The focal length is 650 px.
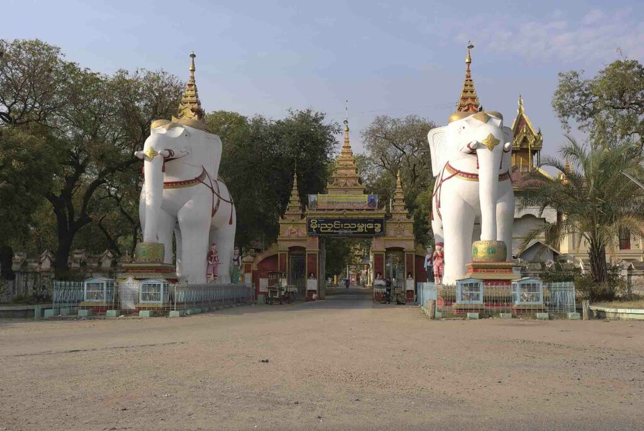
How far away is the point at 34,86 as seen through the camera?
22219mm

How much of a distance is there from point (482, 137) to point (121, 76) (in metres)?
15.6

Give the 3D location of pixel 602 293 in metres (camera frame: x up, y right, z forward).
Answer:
(-2.13, 7.66, 17.66)

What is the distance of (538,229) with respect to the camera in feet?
59.0

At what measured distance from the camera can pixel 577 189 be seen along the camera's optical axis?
1802cm

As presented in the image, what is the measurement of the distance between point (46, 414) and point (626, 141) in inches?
672

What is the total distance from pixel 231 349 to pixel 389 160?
32.1m

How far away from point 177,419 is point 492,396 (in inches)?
116

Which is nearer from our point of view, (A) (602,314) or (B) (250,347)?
(B) (250,347)

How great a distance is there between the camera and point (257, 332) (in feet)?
40.6

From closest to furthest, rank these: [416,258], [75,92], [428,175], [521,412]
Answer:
[521,412] < [75,92] < [416,258] < [428,175]

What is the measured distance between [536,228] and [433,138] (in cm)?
421

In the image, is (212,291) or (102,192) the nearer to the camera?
(212,291)

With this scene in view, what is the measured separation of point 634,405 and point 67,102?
72.2 ft

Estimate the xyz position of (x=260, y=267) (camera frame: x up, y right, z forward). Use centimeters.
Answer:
(-220, -264, 2756)

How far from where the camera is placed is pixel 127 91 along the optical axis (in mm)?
25703

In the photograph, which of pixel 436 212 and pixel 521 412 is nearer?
pixel 521 412

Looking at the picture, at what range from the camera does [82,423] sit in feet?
17.1

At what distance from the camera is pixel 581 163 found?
1795 centimetres

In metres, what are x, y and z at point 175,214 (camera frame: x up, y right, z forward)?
(0.02, -4.52, 19.86)

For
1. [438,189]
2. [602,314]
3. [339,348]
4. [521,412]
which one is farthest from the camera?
[438,189]

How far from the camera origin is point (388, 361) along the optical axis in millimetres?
8500

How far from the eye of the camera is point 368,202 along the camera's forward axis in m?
26.7
